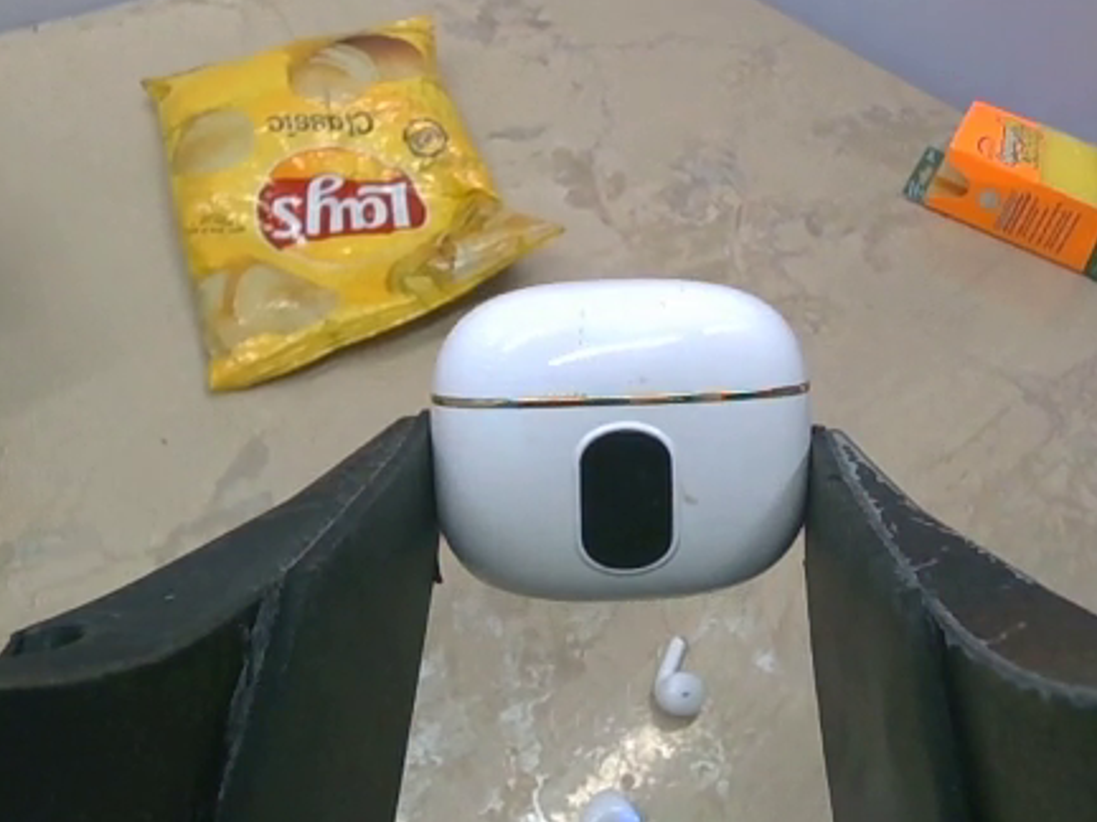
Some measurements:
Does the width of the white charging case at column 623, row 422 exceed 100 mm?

Nope.

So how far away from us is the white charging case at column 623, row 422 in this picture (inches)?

It's roughly 5.1 in from the lens.

